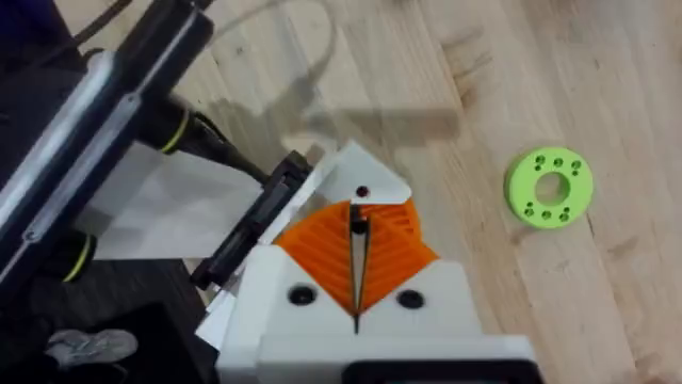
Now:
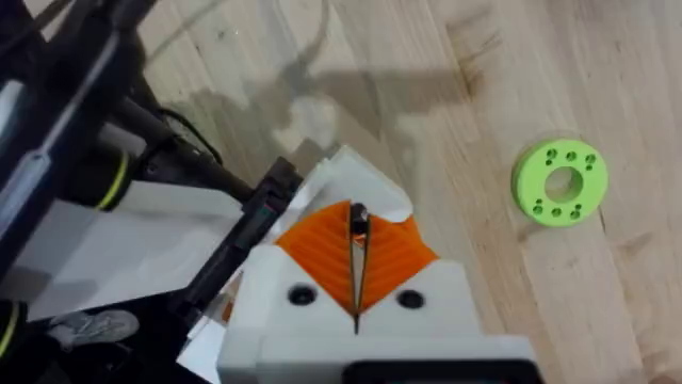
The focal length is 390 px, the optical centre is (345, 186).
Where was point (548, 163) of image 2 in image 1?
[537, 169]
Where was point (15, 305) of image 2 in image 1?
[88, 238]
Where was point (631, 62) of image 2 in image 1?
[609, 78]
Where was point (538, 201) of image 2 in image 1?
[529, 204]
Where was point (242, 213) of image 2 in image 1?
[262, 191]
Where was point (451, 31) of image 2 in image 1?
[446, 49]
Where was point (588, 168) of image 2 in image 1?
[574, 173]
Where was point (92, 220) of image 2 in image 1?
[149, 173]
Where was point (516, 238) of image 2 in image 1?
[509, 241]
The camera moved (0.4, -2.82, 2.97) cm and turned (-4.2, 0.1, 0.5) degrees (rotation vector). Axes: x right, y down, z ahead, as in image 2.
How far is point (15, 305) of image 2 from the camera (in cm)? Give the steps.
Match in image 1: (88, 238)
Lens distortion: small
With the camera's turn undone = (88, 238) rotated by (4.2, -0.1, -0.5) degrees = (89, 211)
Parallax in y = 211 - 305 = -94 px
Pixels from centre = 211 - 186 = 25 px
Depth = (focal length · move down - pixels from centre · move ahead) / parallax = (390 · (-2.82) - 25 · 2.97) / (-94) = (-1099.8 - 74.25) / (-94) = -1174.05 / (-94) = 12.5 cm
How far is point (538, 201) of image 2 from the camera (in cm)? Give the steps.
Match in image 1: (529, 204)
Lens distortion: small
With the camera's turn undone = (529, 204) rotated by (4.2, -0.1, -0.5) degrees = (528, 174)
Parallax in y = 174 - 201 = -27 px
Pixels from centre = 174 - 186 = -12 px
Depth = (focal length · move down - pixels from centre · move ahead) / parallax = (390 · (-2.82) - (-12) · 2.97) / (-27) = (-1099.8 - (-35.64)) / (-27) = -1064.16 / (-27) = 39.4 cm
